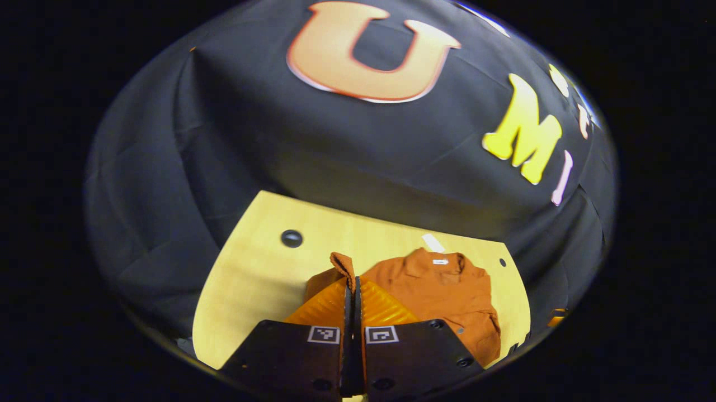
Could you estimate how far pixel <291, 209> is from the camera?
45.4 centimeters
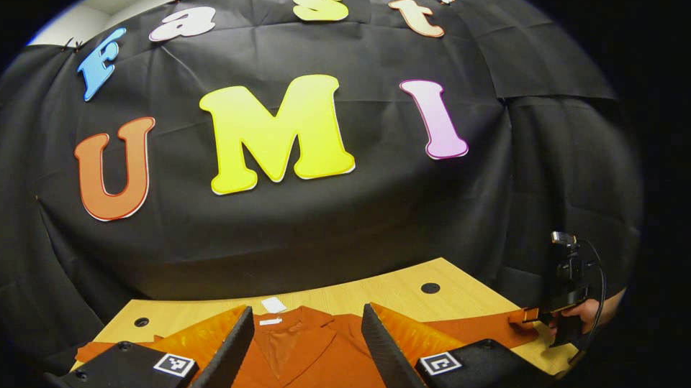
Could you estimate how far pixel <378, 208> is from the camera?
60.0 centimeters
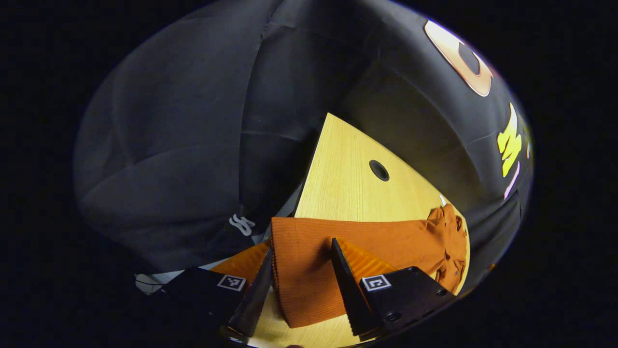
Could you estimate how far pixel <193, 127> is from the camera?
22.0 centimeters
